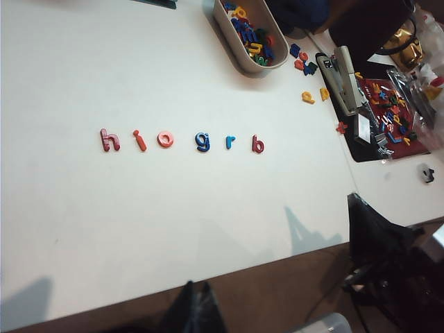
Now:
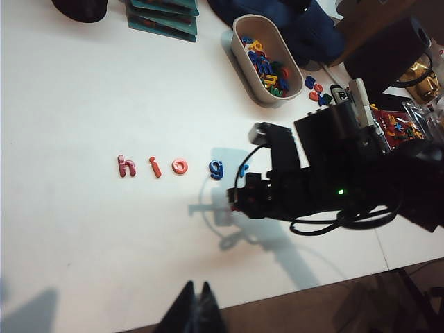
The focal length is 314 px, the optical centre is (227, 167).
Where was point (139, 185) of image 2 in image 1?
[123, 160]
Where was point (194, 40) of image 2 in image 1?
[174, 7]
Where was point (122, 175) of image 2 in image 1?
[106, 150]
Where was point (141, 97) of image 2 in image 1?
[121, 68]
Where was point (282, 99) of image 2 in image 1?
[267, 68]
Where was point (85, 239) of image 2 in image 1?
[72, 215]
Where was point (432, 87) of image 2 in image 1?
[416, 54]
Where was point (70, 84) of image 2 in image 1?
[45, 56]
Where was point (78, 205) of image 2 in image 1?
[61, 182]
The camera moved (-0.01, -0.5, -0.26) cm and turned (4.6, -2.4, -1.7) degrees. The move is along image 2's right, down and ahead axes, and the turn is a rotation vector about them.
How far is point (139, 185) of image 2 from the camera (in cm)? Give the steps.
In image 1: (123, 160)
Lens distortion: small
Without the rotation = (123, 160) rotated by (-4.6, 2.4, 1.7) degrees = (137, 182)
Parallax in y = 182 − 185 = -3 px, too small to triangulate
Estimated depth ≈ 45.2 cm
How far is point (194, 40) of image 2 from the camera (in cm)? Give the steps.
In image 1: (174, 7)
Lens distortion: small
Without the rotation = (174, 7) rotated by (-4.6, 2.4, 1.7) degrees = (193, 37)
Parallax in y = 37 − 40 = -3 px, too small to triangulate
Estimated depth ≈ 62.2 cm
